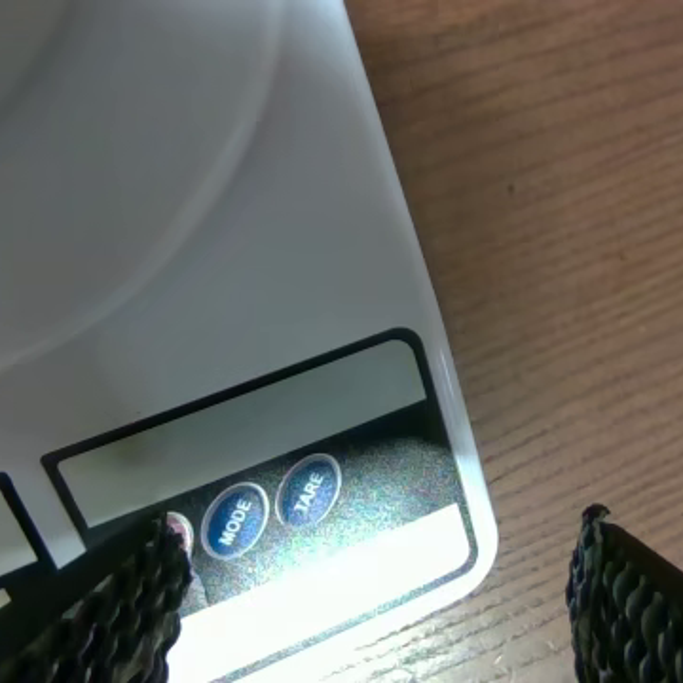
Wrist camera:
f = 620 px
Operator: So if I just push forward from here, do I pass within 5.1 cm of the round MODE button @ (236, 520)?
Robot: yes
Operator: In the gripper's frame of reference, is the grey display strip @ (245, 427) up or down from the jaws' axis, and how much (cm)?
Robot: up: 1.0 cm
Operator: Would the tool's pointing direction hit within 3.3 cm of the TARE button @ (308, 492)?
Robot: yes
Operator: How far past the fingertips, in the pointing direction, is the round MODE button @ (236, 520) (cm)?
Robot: about 1.6 cm
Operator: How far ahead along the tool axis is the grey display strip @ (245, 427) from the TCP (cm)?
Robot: about 2.1 cm
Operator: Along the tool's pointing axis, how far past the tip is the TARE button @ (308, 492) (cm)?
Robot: about 2.0 cm
